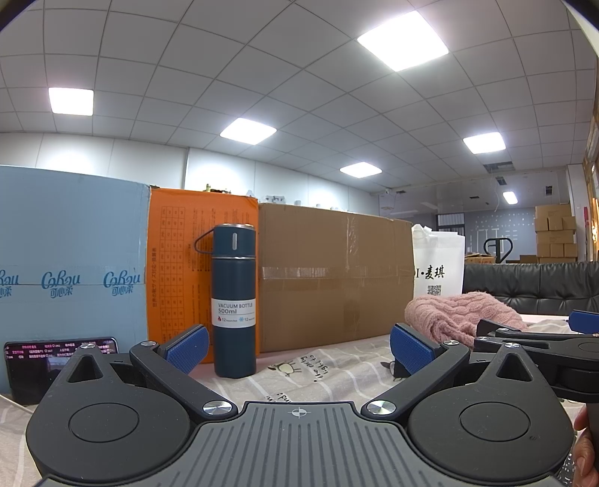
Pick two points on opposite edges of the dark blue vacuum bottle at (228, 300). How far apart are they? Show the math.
Physical span ≈ 6.2 cm
Edges: (211, 300), (255, 300)
Apparent span = 255 − 211 = 44 px
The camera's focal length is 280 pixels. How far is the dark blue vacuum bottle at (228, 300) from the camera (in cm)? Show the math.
Distance from the camera = focal length × physical span / apparent span = 280 × 6.2 / 44 = 39.5 cm
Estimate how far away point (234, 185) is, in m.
4.209
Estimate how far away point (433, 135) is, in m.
3.195
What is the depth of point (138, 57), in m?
1.634
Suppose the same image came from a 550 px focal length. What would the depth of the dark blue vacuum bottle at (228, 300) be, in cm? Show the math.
Distance from the camera = focal length × physical span / apparent span = 550 × 6.2 / 44 = 77.5 cm
